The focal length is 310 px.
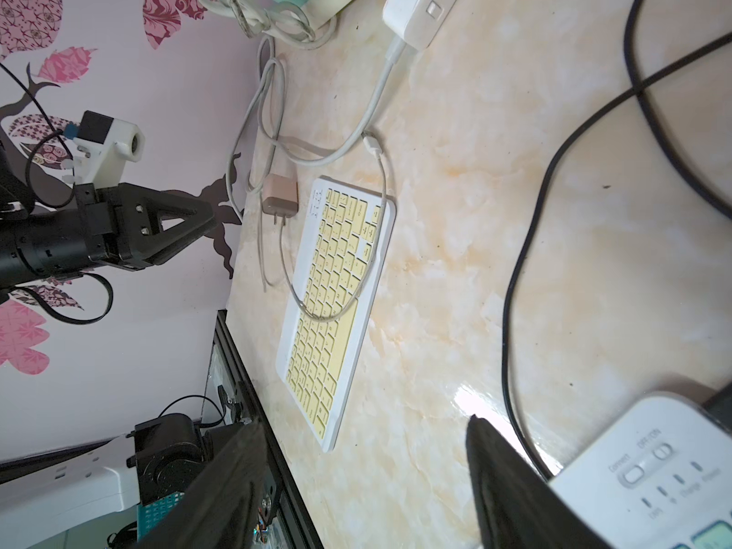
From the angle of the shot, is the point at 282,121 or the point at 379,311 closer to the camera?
the point at 379,311

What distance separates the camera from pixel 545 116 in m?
0.17

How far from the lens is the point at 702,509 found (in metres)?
0.12

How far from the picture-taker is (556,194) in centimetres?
16.8

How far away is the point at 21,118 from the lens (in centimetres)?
43.0

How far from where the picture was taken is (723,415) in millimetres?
115

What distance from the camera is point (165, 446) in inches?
14.80

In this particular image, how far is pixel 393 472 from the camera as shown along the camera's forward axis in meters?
0.25

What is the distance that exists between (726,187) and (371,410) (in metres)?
0.25

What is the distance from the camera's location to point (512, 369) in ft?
0.60

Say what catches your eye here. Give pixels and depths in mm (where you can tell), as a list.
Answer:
- green wireless keyboard (694, 475): 120 mm
- cable (518, 266)

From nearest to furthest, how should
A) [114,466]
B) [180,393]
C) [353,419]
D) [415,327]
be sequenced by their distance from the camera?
[415,327]
[353,419]
[114,466]
[180,393]

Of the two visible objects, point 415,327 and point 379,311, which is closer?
point 415,327

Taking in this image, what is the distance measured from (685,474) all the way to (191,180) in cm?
69.2

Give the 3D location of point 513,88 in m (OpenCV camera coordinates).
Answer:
(0.091, -0.108, 0.189)

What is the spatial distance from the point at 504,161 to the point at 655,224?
0.270ft

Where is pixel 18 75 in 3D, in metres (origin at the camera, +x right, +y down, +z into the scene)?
(-0.487, -0.259, 0.413)

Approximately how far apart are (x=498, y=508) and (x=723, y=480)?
0.10 metres
